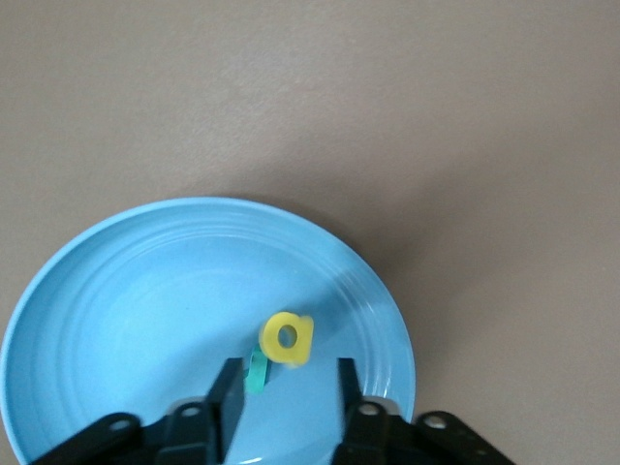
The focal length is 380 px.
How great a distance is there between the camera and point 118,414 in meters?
0.11

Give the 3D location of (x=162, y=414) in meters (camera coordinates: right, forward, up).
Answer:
(-0.082, 0.203, -0.096)

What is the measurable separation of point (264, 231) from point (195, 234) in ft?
0.12

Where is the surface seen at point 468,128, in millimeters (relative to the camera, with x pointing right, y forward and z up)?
(78, 189, 55)

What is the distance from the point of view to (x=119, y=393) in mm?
199

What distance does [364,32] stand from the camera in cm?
17.8

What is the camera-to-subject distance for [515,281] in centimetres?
20.5

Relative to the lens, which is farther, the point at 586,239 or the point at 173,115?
the point at 586,239

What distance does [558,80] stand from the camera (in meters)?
0.19

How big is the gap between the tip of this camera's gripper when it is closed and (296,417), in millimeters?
57

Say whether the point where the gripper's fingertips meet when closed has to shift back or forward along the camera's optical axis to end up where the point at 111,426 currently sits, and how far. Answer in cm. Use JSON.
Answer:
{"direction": "back", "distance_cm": 5.9}

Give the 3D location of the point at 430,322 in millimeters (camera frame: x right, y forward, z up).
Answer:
(65, 207, -47)

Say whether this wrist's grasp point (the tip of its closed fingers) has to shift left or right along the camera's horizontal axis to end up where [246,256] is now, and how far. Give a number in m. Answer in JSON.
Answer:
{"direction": "left", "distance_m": 0.023}

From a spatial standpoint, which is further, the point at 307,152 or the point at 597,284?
the point at 597,284

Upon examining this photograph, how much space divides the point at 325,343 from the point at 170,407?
9.0 centimetres

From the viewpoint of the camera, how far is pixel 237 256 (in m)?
0.19

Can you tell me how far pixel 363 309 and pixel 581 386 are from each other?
147mm

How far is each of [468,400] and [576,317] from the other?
0.08m

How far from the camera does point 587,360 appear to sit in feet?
0.71

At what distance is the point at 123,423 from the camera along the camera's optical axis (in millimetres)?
107

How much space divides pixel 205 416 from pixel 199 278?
0.09m

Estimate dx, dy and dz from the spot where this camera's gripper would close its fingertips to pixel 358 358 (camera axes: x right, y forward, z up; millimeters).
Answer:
(35, 34, -2)

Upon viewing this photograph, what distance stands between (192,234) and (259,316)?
54 mm

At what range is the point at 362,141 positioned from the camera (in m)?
0.19

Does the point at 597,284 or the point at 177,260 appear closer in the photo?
the point at 177,260
